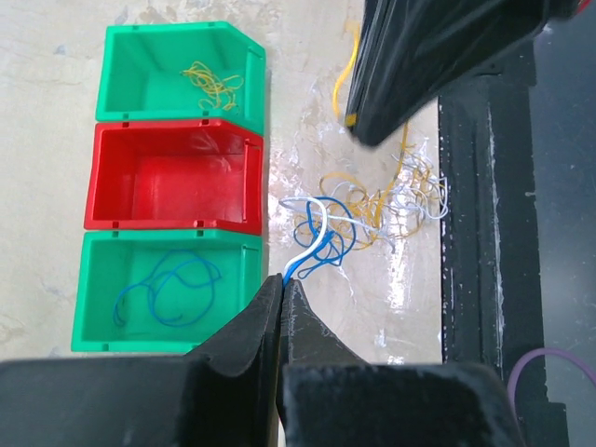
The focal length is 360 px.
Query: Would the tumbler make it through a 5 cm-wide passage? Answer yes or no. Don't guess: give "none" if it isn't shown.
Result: none
